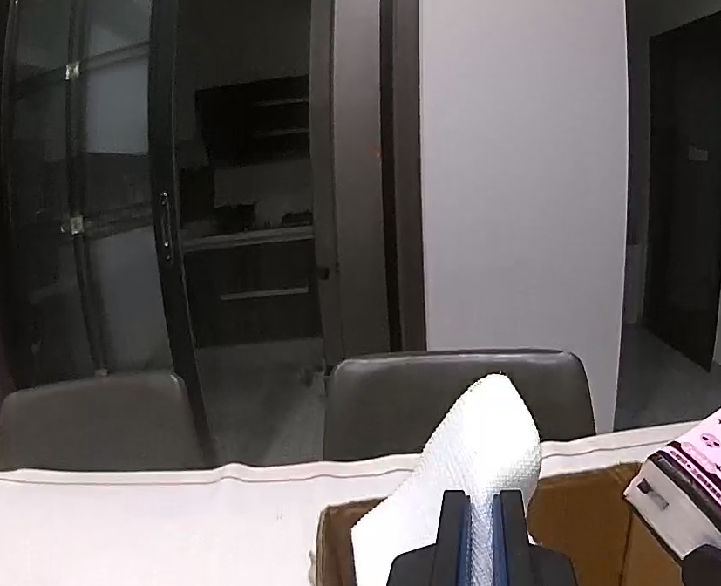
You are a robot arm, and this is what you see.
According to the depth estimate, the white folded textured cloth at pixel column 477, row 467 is 13 cm from the camera.
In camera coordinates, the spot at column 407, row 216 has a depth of 145 cm.
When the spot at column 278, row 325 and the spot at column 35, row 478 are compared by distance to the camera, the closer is the spot at column 35, row 478.
